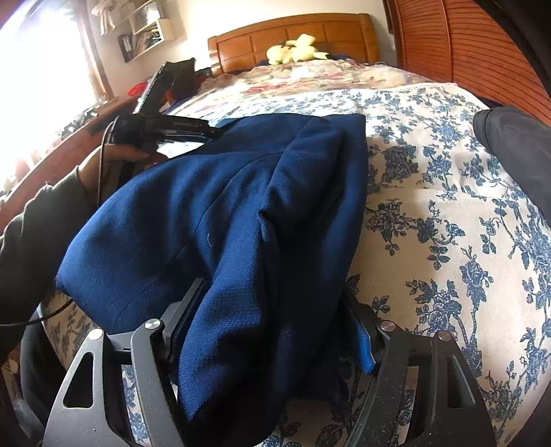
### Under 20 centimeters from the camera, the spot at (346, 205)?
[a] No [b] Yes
b

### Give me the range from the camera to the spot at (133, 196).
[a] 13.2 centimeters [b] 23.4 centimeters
a

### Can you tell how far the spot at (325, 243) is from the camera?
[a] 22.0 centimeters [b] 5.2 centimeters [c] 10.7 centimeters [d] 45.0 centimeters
c

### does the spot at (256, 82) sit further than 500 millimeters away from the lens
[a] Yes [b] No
a

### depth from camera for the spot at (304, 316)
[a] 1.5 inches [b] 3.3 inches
b

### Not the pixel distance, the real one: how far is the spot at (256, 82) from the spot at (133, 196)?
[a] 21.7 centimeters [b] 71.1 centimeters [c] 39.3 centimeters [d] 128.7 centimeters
d

